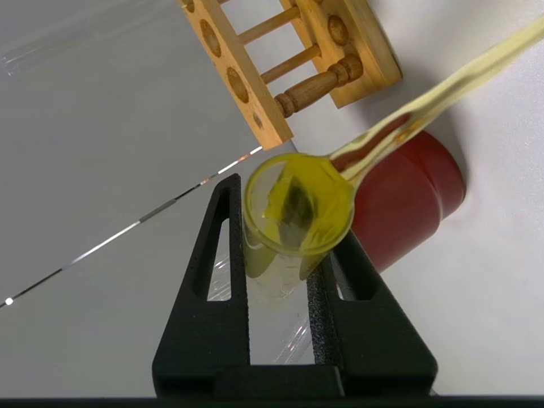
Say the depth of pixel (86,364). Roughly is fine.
38 cm.
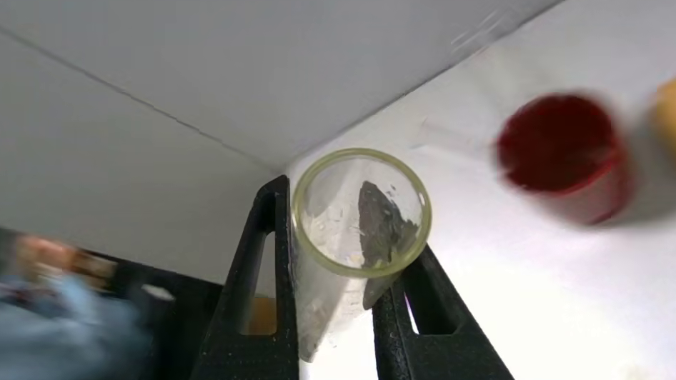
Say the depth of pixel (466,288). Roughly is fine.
44 cm.
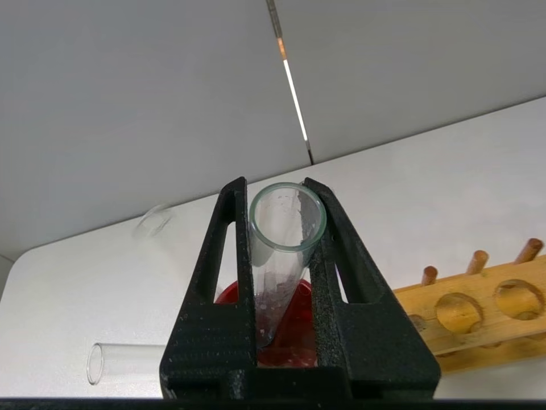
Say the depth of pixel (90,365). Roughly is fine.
34 cm.
